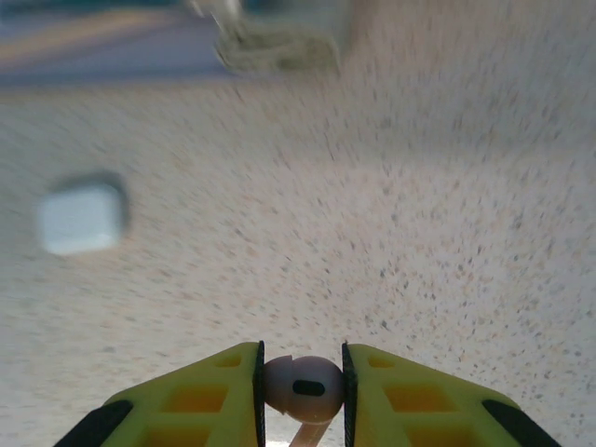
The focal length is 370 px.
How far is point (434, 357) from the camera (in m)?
0.224
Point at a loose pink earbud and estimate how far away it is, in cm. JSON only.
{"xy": [300, 387], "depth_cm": 8.2}
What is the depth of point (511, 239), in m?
0.222
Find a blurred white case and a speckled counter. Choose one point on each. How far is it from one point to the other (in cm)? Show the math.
Blurred white case: pixel (82, 219), depth ~ 24.0 cm
Speckled counter: pixel (419, 234), depth ~ 23.0 cm
Gap in the image plane ~ 22.0 cm
Depth gap = 24.0 - 23.0 = 1.0 cm
Distance = sqrt(gap in the image plane**2 + depth gap**2) = sqrt(22.0**2 + 1.0**2) = 22.0 cm
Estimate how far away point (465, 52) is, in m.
0.233
